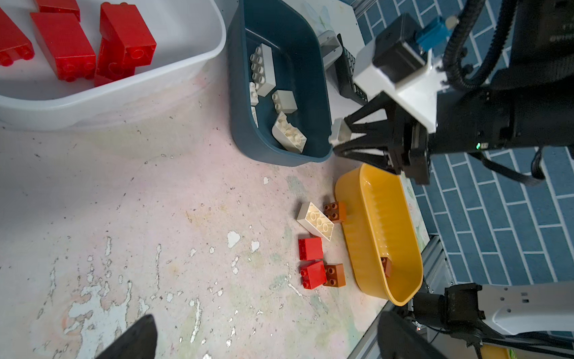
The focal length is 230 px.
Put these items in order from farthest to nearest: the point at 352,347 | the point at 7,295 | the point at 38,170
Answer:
the point at 352,347
the point at 38,170
the point at 7,295

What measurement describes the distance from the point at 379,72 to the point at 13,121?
28.2 centimetres

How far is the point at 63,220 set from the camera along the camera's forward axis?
184 mm

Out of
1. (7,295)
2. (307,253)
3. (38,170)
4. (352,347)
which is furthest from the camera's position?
(352,347)

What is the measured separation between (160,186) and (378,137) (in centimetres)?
24.0

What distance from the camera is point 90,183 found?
0.203m

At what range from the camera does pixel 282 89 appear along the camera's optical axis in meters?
0.422

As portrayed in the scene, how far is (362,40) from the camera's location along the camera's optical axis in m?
0.769

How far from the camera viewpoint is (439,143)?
22.2cm

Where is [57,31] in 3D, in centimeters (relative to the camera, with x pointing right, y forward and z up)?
(-20.2, 18.8, 12.2)

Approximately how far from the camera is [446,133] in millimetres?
217

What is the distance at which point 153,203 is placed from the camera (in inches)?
9.28

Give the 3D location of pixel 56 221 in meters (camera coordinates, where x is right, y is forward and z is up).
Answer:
(-0.203, 0.180, -0.034)

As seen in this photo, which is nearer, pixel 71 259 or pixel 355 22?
pixel 71 259

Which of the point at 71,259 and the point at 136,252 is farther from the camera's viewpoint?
the point at 136,252

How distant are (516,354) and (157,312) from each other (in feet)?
3.375

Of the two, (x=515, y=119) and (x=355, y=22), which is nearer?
(x=515, y=119)

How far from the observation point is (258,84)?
0.368 meters

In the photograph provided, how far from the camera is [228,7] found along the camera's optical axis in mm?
383

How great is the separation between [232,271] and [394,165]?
0.713 ft

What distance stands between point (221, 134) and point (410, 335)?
292 mm

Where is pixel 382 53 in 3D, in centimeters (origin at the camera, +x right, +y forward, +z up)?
(6.5, 16.8, 8.0)

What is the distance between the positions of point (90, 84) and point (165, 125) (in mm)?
77
